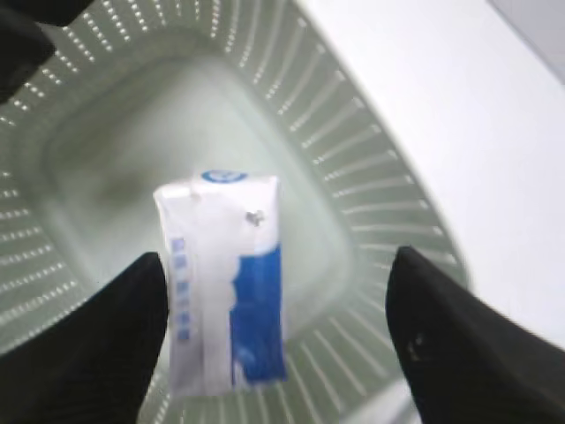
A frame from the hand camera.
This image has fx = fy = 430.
Question: Question for the scene: gripper goes 62 millimeters ahead in its facing direction — is the basket near x=371, y=203 still beyond it?
A. Yes B. No
Answer: A

Question: How far to the side of the end effector does the basket near x=371, y=203 lie?
A. left: 61 millimeters B. right: 61 millimeters
Answer: B

